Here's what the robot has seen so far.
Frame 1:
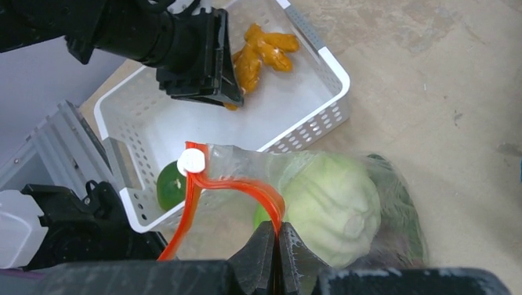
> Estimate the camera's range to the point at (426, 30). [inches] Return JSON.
{"value_in": 16.9}
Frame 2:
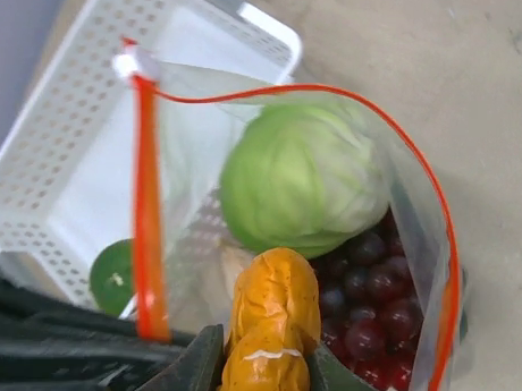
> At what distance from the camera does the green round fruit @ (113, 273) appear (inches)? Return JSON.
{"value_in": 16.1}
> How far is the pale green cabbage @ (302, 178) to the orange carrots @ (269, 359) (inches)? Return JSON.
{"value_in": 6.1}
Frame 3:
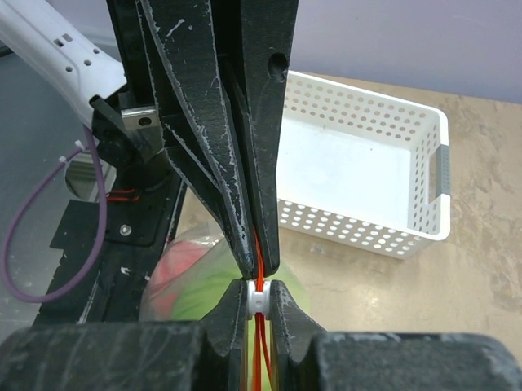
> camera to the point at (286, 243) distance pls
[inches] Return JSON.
{"value_in": 17.8}
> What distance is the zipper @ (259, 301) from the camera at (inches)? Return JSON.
{"value_in": 5.2}
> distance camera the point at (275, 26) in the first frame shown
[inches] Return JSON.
{"value_in": 20.0}
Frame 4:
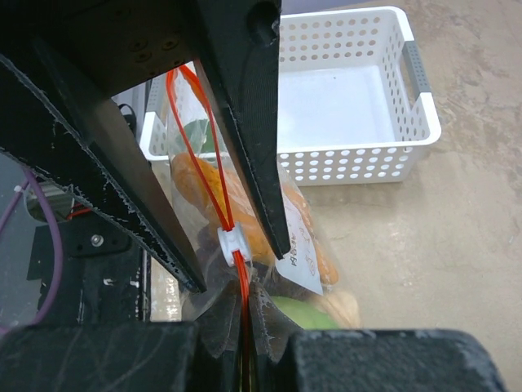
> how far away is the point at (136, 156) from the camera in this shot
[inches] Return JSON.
{"value_in": 4.5}
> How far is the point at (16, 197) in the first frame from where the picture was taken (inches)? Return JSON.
{"value_in": 14.1}
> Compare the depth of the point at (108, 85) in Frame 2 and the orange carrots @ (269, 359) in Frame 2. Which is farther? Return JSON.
{"value": "point at (108, 85) in Frame 2"}
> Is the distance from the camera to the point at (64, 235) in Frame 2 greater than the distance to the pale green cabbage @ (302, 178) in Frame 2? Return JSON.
{"value": true}
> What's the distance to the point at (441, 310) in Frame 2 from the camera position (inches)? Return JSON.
{"value_in": 9.7}
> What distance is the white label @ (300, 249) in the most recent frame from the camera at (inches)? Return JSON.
{"value_in": 7.5}
